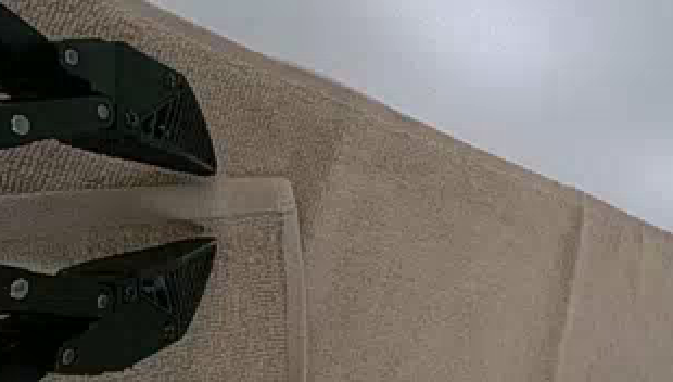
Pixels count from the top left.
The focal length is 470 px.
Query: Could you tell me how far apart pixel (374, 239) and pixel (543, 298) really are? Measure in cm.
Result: Around 13.8cm.
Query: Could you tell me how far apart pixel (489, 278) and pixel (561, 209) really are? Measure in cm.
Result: Around 7.9cm.
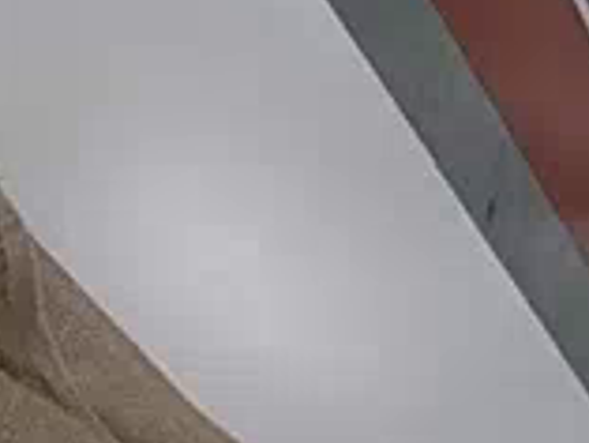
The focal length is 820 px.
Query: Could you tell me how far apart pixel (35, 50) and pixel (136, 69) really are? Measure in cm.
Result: Around 5.0cm.
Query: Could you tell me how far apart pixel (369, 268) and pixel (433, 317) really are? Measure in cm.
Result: Around 6.6cm.
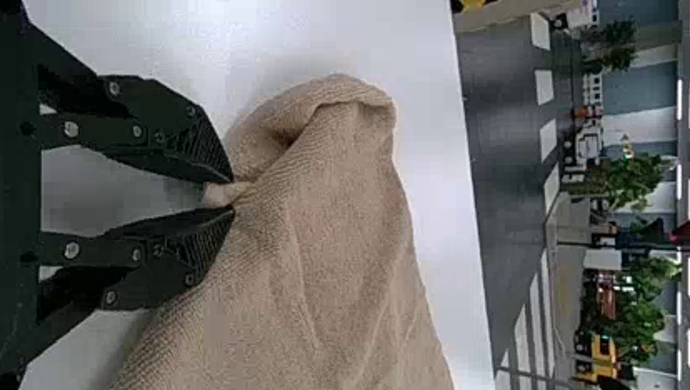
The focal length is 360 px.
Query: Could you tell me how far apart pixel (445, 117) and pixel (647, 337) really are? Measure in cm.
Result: Around 1093.6cm.
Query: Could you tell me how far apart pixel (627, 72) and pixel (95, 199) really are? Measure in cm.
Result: Around 1486.5cm.
